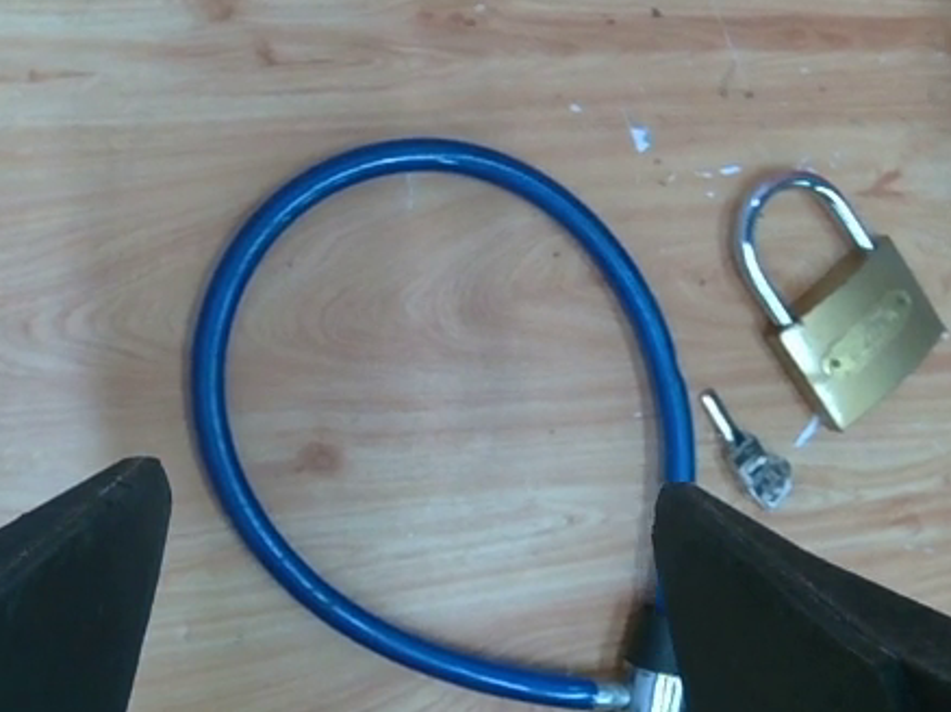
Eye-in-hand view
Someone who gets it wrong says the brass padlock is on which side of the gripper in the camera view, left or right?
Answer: left
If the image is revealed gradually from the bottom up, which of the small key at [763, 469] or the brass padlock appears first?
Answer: the small key
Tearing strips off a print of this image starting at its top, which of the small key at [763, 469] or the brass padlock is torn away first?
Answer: the brass padlock
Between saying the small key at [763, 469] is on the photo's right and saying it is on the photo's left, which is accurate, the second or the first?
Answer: the first
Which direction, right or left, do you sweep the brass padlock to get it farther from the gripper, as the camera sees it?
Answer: right
